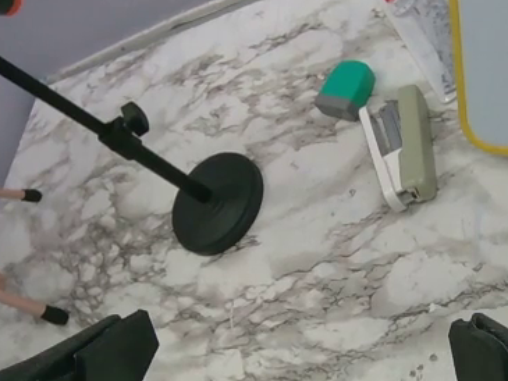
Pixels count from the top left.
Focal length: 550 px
Input: For someone being photographed and looking back at this camera, is the stapler on their right or left?
Output: Left.
Input: To drag the stapler toward the centre of the photo, which way should it be pulled, left or right?
Output: Left.
Input: After spinning the image half a turn, is the green eraser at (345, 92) on the left-hand side?
Output: Yes.
Input: If you covered the half of the photo that does show the green eraser, which half would stay visible, right or left?
Output: Left.
